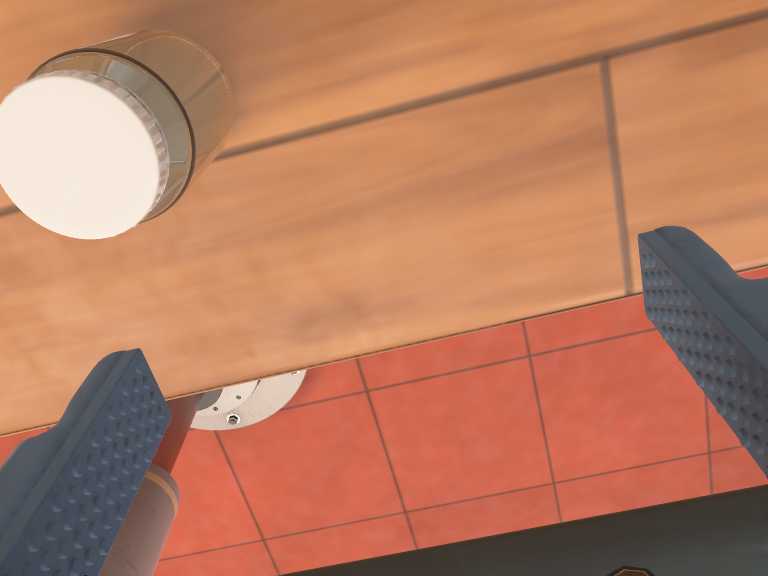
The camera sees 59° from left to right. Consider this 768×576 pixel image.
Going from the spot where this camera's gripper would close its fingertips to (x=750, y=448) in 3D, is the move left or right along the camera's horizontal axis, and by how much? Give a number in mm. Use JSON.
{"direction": "right", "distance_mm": 56}

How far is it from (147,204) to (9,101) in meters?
0.052

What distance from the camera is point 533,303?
373mm

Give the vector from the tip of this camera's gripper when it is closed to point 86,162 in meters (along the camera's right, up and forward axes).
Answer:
(-0.100, 0.051, 0.074)

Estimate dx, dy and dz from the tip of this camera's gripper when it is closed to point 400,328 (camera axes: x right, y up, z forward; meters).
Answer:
(0.008, -0.013, 0.227)

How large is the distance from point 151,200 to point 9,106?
52 mm

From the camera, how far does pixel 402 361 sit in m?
1.299

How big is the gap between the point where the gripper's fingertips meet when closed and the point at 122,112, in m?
0.127

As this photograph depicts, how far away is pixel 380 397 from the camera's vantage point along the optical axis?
1334 mm

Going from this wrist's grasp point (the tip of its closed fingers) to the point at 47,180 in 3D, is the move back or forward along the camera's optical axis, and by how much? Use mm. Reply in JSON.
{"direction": "forward", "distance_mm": 77}

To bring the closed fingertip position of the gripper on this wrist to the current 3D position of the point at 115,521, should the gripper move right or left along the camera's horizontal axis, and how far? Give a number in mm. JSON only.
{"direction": "left", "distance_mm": 52}

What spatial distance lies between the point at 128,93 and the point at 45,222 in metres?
0.054

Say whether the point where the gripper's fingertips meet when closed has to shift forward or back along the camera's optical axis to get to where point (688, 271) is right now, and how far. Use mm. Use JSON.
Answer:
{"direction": "back", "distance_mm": 29}

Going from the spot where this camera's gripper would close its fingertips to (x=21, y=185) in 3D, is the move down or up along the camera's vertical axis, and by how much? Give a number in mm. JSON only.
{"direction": "up", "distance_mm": 44}

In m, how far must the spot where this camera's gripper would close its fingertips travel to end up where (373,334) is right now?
0.229

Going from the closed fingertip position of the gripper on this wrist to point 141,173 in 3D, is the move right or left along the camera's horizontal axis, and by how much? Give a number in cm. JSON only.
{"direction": "left", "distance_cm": 8.3}

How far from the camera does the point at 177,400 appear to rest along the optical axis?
1.025 m

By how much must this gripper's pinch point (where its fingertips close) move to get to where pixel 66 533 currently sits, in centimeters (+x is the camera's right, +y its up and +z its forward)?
(-5.4, -3.2, -3.9)

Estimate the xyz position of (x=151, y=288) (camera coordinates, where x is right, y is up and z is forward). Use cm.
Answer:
(-12.6, 0.0, 36.8)

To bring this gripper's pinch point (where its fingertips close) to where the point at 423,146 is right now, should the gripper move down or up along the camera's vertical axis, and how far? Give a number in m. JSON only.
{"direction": "up", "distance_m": 0.079}
